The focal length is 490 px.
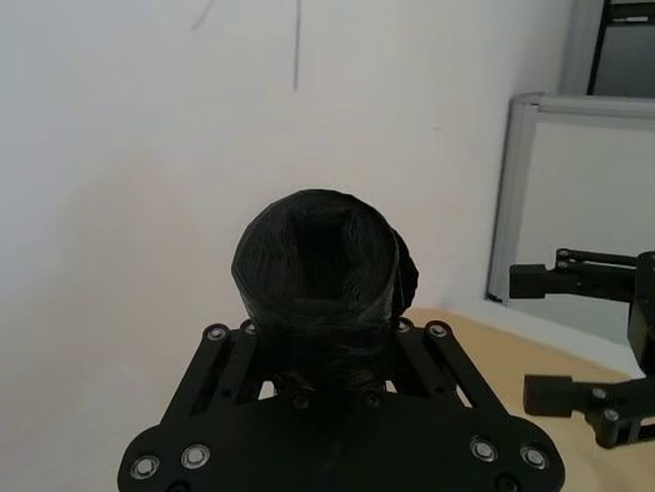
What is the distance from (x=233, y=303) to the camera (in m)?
0.308

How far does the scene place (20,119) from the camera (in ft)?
0.588

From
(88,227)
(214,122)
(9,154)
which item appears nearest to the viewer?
(9,154)

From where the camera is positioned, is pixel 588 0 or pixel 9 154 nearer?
pixel 9 154

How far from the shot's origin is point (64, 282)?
0.211m

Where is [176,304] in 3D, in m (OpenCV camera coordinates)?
(-0.083, 0.033, 0.270)

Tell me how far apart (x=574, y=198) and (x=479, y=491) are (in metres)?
0.606

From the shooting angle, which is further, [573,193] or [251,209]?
[573,193]

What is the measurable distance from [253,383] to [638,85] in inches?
33.07

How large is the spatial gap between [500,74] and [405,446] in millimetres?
546

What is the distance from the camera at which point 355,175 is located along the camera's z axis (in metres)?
0.378

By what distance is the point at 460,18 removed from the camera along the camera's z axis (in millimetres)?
445

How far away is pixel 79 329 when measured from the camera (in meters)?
0.223

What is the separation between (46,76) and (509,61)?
52.7cm

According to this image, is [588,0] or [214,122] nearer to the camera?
[214,122]

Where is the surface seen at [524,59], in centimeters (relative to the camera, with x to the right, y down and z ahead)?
(24.6, -23.2, 61.9)

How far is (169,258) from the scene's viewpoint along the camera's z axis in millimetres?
257

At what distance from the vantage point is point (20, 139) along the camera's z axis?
18.1cm

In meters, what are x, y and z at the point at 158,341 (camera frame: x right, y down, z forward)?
(-0.093, 0.052, 0.265)

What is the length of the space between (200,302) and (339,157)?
14.5cm

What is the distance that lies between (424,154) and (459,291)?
25.2cm

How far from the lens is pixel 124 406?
257mm

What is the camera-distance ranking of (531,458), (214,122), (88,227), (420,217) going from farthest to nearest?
(420,217), (214,122), (88,227), (531,458)
